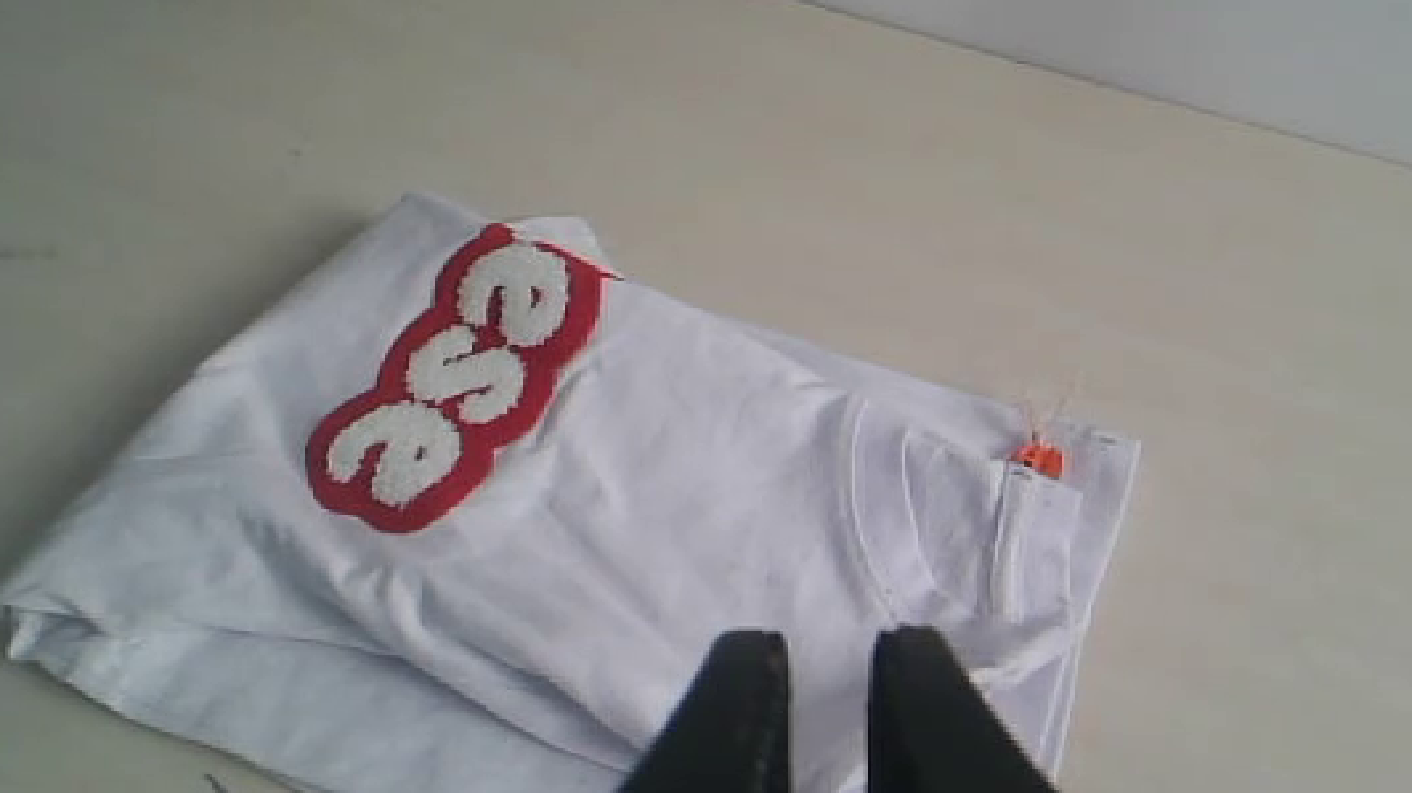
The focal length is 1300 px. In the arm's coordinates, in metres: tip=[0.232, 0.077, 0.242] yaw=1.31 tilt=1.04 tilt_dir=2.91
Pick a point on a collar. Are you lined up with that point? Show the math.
Collar: at (948, 521)
Going straight down, the gripper lands: below the image
Gap right in the image: about 0.038 m
Gap up in the image: about 0.187 m
Image right, in the arm's axes = (cos(yaw), sin(yaw)) = (cos(1.31), sin(1.31)) = (0.258, 0.966)
Image up, in the arm's axes = (-sin(yaw), cos(yaw)) = (-0.966, 0.258)
Move = gap right * image right + gap up * image up = 0.038 * (0.258, 0.966) + 0.187 * (-0.966, 0.258) = (-0.171, 0.085) m
Target = tip + move = (0.232, 0.077) + (-0.171, 0.085) = (0.061, 0.162) m
Length of the move = sqrt((-0.171)^2 + 0.085^2) = 0.191 m
Lined up (within 0.02 m)? 0.191 >= 0.02, so no
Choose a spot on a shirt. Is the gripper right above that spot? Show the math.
Shirt: at (691, 494)
Going straight down, the gripper lands: below the image
Gap right in the image: about -0.050 m
Gap up in the image: about 0.198 m
Image right, in the arm's axes = (cos(yaw), sin(yaw)) = (cos(1.31), sin(1.31)) = (0.258, 0.966)
Image up, in the arm's axes = (-sin(yaw), cos(yaw)) = (-0.966, 0.258)
Move = gap right * image right + gap up * image up = -0.050 * (0.258, 0.966) + 0.198 * (-0.966, 0.258) = (-0.204, 0.003) m
Target = tip + move = (0.232, 0.077) + (-0.204, 0.003) = (0.028, 0.080) m
Length of the move = sqrt((-0.204)^2 + 0.003^2) = 0.204 m
Lined up (within 0.02 m)? 0.204 >= 0.02, so no
